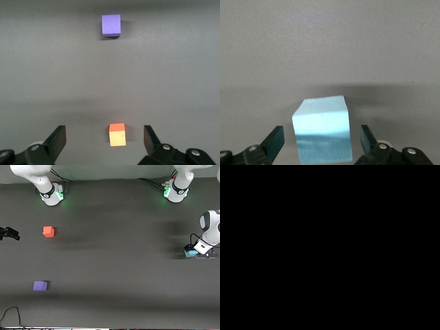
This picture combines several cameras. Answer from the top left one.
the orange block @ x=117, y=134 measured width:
6.2 centimeters
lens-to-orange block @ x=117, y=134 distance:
50.8 centimeters
